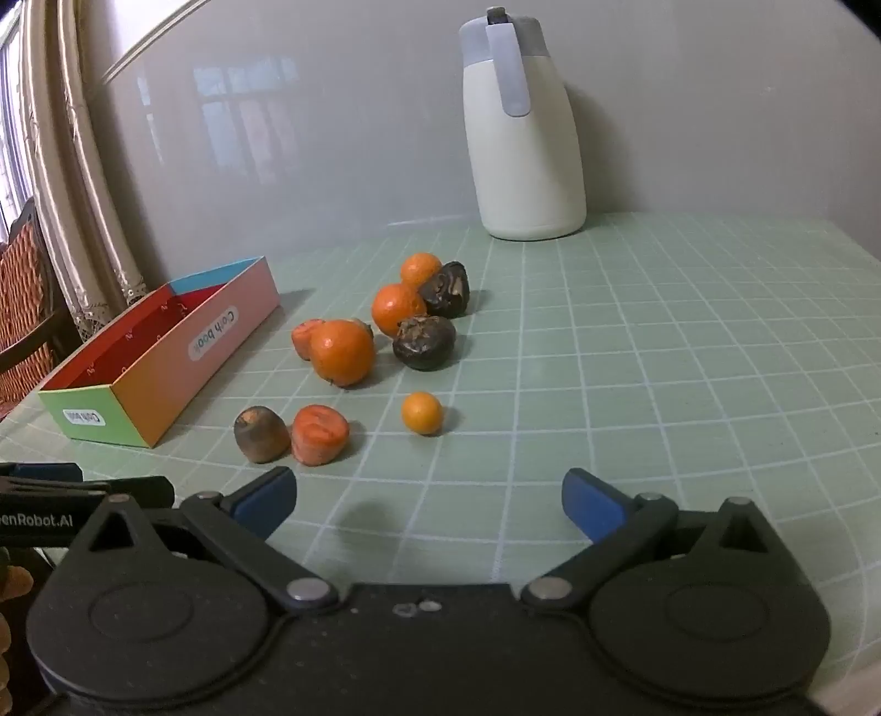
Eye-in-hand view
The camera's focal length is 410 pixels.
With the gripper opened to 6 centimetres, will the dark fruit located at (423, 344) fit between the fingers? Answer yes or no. yes
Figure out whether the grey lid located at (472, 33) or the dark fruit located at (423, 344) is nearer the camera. dark fruit
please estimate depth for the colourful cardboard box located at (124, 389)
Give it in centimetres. 22.5
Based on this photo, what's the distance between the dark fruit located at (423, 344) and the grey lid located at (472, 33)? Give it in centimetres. 35.5
